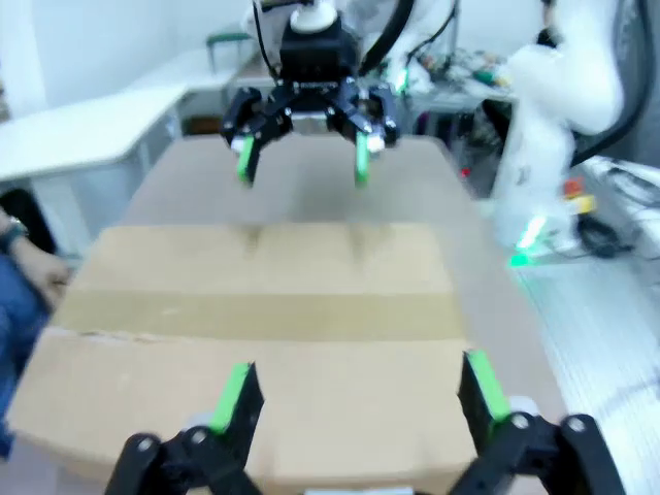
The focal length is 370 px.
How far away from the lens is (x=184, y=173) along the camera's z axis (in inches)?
25.36

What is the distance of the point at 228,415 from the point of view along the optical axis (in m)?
0.109

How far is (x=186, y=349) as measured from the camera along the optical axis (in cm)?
25.0

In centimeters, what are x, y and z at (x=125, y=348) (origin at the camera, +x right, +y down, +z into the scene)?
(-15.3, 7.1, 24.6)

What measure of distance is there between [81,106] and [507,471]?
151.3 cm

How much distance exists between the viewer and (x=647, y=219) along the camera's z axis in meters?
0.662

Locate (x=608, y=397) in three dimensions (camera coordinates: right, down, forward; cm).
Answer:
(44.9, 23.3, 45.2)

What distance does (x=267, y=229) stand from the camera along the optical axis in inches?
14.03

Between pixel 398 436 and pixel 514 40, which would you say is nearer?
pixel 398 436

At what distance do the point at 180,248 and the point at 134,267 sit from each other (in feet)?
0.158

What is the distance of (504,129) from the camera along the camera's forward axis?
196.9 centimetres

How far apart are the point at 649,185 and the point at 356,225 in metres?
0.974

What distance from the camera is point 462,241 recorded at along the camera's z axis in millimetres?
513

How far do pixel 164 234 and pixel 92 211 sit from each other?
5.488 ft

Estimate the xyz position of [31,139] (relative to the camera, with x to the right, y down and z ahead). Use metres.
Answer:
(-0.954, -0.362, 0.883)

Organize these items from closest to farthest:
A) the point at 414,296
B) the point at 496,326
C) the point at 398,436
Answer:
the point at 398,436 < the point at 414,296 < the point at 496,326

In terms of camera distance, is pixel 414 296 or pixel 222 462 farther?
pixel 414 296

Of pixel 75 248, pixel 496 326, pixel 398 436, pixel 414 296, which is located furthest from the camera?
pixel 75 248

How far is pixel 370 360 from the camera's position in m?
0.252

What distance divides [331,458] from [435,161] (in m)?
0.624

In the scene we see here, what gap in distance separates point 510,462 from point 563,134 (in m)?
0.706

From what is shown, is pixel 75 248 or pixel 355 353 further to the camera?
pixel 75 248

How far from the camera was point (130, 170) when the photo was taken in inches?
75.59
